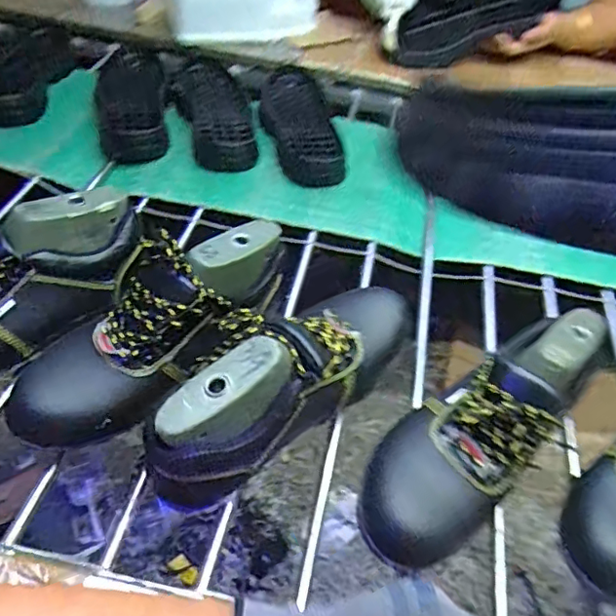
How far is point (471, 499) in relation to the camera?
16.39 inches

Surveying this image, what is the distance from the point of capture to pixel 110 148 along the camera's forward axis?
716 millimetres

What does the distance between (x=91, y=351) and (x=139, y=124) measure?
38.7 centimetres

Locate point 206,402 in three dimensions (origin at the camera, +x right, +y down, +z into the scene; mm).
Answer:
(-67, 62, 374)

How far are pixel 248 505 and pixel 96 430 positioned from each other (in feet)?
0.934

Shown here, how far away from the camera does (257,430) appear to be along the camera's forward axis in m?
0.399

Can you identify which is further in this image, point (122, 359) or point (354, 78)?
point (354, 78)

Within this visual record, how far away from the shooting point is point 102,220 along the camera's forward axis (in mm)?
505

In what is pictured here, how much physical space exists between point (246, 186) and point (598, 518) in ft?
1.748

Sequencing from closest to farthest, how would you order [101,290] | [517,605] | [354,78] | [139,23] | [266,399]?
[266,399] → [101,290] → [517,605] → [354,78] → [139,23]

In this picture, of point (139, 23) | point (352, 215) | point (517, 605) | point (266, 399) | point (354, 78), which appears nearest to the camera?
point (266, 399)

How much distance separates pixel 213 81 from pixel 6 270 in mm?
580

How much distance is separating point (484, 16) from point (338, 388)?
867 millimetres

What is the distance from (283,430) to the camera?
420mm

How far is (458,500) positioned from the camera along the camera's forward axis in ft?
1.346

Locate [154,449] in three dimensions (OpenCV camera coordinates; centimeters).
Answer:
(-10.0, 9.2, 36.8)

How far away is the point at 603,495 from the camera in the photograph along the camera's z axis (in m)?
0.409

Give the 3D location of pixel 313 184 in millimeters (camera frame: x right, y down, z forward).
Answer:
(7, -160, 734)

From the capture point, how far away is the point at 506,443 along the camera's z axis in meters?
0.402

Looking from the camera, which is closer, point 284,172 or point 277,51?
point 284,172

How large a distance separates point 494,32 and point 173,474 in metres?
0.974

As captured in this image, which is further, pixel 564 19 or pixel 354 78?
pixel 564 19

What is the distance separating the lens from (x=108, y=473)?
661 mm
